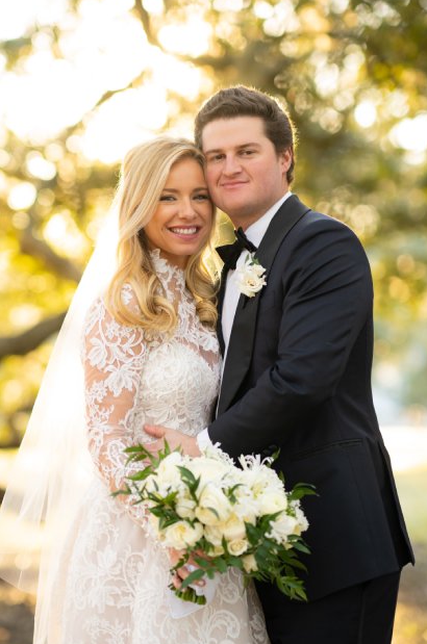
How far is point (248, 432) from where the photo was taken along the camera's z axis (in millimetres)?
2914

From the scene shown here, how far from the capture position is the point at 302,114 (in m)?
9.00

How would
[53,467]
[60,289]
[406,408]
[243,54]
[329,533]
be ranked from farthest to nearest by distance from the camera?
[406,408] > [60,289] > [243,54] > [53,467] > [329,533]

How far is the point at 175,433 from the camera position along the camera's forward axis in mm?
3154

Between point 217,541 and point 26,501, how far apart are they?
137 centimetres

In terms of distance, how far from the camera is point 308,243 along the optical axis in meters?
3.15

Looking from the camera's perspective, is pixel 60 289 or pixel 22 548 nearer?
pixel 22 548

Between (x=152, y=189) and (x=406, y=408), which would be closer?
(x=152, y=189)

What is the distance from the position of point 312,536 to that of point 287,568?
23 cm

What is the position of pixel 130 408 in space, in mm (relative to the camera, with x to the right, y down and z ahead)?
(-304, 318, 3218)

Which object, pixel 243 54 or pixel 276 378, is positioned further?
pixel 243 54

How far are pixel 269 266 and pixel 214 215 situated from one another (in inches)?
21.2

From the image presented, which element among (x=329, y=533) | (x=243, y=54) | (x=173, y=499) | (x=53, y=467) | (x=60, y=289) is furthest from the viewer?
(x=60, y=289)

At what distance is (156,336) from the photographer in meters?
3.36

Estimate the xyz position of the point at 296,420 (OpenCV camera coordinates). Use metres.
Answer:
(0.28, 0.33, 2.95)

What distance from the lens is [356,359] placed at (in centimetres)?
324

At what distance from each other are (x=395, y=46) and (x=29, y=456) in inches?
211

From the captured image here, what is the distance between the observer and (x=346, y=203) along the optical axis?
34.6 ft

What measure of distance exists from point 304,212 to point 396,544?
50.9 inches

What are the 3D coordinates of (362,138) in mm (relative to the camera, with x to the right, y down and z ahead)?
(1783, -2189, 10523)

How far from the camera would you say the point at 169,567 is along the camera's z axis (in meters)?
3.10

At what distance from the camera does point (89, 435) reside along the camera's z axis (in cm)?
321

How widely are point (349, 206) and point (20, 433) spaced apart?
4.72 m
